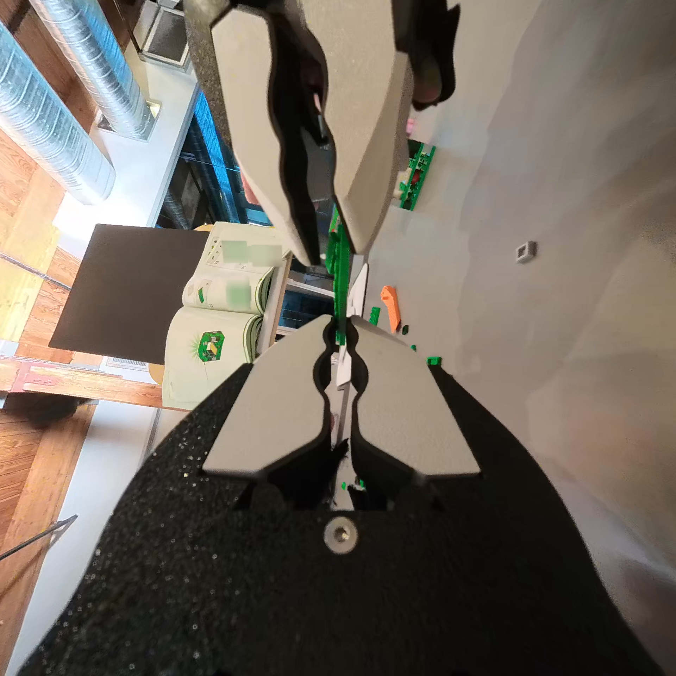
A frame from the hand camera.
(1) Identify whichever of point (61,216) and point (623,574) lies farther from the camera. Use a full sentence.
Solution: Of point (61,216) and point (623,574), the camera is farther from point (61,216).
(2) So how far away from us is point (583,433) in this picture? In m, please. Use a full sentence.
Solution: The camera is separated from point (583,433) by 0.097 m.
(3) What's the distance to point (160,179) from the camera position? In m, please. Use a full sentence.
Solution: Looking through the camera, point (160,179) is about 2.797 m away.
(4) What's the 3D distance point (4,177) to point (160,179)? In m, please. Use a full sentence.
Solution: The distance separating point (4,177) and point (160,179) is roughly 1.122 m.
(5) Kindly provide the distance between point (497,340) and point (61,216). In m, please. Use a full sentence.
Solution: Going straight from point (497,340) to point (61,216) covers 3.691 m.
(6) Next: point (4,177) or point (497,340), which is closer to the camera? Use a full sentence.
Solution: Looking at point (4,177) and point (497,340), what sits nearer the lens is point (497,340).
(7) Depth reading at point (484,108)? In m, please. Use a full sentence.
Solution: From the look of it, point (484,108) is 0.208 m from the camera.
